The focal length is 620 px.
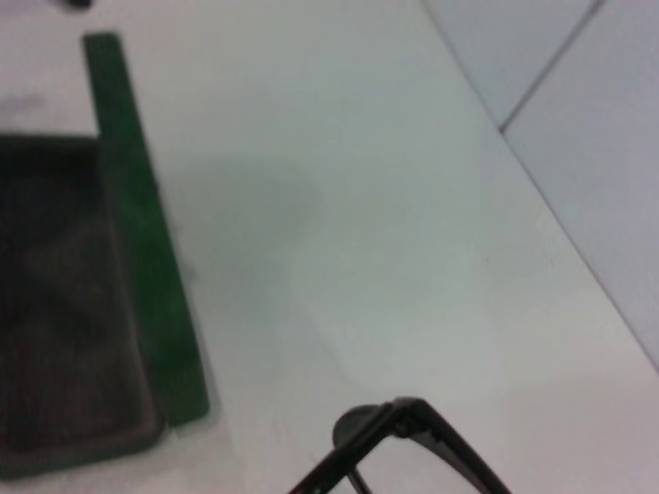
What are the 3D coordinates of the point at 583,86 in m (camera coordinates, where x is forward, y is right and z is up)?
(0.392, 0.154, 0.101)

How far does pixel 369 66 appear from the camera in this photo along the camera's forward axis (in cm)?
46.4

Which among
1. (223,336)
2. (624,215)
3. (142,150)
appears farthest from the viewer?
(624,215)

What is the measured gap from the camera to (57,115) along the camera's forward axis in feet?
1.093

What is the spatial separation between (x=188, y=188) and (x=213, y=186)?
0.045 feet

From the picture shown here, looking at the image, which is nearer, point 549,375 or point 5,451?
point 5,451

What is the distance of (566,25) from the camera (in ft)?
1.301

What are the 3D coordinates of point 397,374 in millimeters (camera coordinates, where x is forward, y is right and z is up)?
(312, 31, -63)

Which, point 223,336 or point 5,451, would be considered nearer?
point 5,451

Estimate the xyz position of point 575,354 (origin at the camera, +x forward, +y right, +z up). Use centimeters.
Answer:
(35.7, 13.6, -6.0)

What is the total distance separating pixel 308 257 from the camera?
1.102ft

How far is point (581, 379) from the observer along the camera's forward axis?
1.141ft

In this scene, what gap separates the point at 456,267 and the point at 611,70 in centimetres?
14.8

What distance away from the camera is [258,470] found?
0.867 ft

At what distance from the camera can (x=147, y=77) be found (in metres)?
0.372

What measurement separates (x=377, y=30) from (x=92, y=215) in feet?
0.970

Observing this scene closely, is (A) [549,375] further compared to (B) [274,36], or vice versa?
(B) [274,36]

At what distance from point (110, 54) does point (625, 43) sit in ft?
0.914

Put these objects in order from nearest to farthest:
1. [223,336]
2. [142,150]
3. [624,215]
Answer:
[142,150], [223,336], [624,215]

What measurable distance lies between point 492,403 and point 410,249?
98 millimetres

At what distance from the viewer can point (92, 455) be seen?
243mm

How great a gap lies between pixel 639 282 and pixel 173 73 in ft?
0.996

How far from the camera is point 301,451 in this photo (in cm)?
27.5
